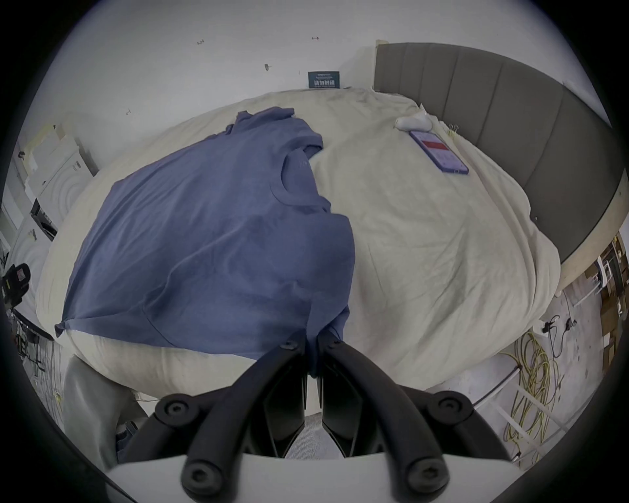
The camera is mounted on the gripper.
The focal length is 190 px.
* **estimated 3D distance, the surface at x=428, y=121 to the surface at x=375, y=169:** 29.9 cm
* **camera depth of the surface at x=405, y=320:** 15.3 cm
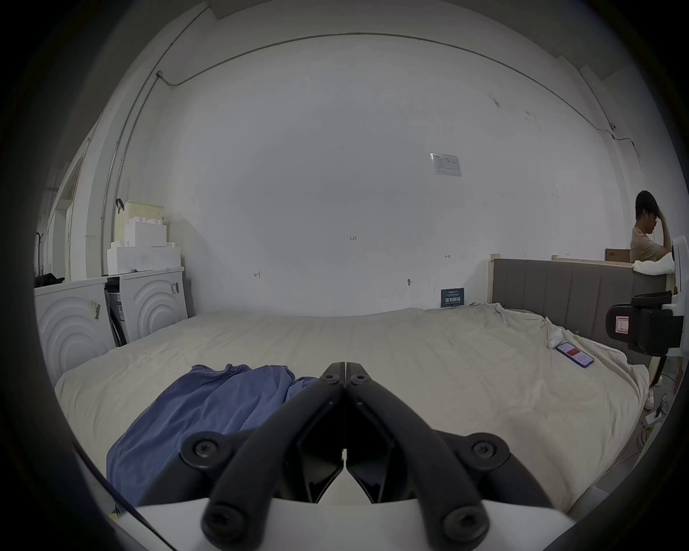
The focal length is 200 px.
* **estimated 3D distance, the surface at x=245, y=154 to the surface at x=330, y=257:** 99.7 cm
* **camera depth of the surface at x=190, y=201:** 124.4 cm
